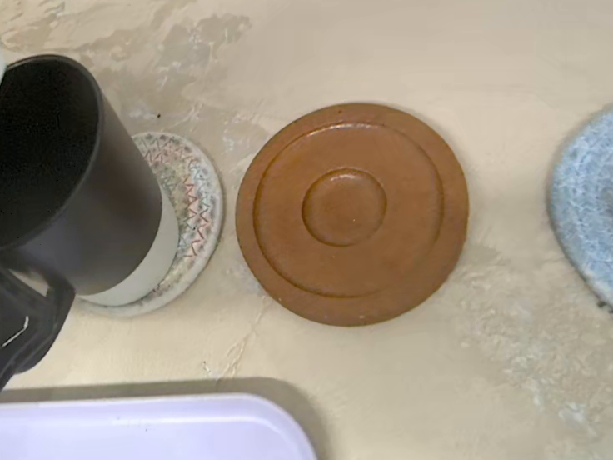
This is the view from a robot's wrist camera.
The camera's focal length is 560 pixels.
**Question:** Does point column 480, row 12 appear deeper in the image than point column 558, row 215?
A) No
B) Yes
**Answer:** B) Yes

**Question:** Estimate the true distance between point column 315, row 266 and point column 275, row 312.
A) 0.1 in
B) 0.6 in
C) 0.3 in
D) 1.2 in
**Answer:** D) 1.2 in

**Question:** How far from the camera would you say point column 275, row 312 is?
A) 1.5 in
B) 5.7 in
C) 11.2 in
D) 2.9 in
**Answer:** C) 11.2 in

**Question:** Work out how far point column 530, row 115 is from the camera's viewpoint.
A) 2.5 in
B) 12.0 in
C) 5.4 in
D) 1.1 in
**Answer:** B) 12.0 in

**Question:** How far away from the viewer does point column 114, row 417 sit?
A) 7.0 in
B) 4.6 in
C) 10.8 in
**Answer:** C) 10.8 in

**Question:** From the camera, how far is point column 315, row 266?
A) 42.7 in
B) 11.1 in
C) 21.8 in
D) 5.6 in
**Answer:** B) 11.1 in

